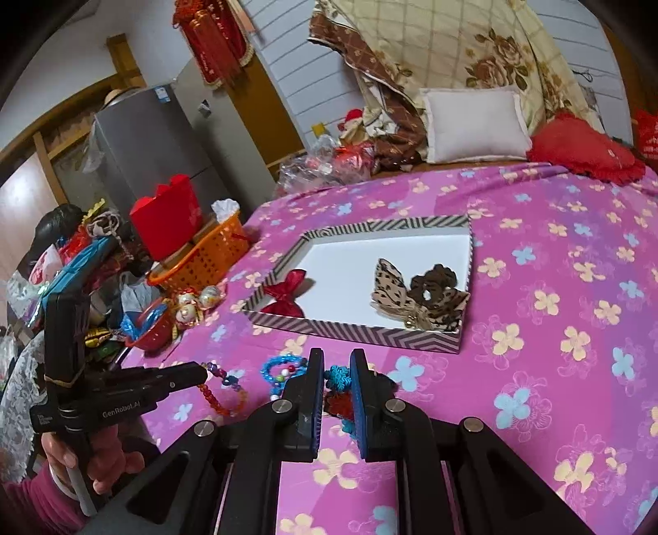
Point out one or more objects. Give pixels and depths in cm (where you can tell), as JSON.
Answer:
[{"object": "floral quilt", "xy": [452, 45]}, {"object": "red bag", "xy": [167, 222], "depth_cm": 52.3}, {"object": "brown scrunchie", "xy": [434, 280], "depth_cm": 28.0}]

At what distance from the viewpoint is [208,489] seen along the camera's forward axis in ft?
0.141

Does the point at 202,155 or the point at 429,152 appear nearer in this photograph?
the point at 429,152

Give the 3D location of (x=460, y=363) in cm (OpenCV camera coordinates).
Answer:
(12.9, 7.1, 22.3)

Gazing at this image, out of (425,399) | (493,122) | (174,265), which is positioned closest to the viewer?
(425,399)

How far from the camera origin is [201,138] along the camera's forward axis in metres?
1.477

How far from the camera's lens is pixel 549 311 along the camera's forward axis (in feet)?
0.675

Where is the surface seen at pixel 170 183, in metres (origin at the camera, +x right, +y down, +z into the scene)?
(-0.406, -0.276, 0.505)

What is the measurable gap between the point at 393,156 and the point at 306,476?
95.6 centimetres

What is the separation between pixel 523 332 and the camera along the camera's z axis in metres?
0.208

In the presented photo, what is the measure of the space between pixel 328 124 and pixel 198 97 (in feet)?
3.565

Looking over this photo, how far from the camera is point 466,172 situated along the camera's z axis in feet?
1.758

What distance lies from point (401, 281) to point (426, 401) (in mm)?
143

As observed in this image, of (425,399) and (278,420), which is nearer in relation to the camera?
(278,420)

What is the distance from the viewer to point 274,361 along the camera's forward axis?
324 millimetres

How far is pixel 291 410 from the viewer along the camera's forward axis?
74mm

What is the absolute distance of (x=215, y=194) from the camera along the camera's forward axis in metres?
1.348

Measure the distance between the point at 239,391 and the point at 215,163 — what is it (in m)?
1.859
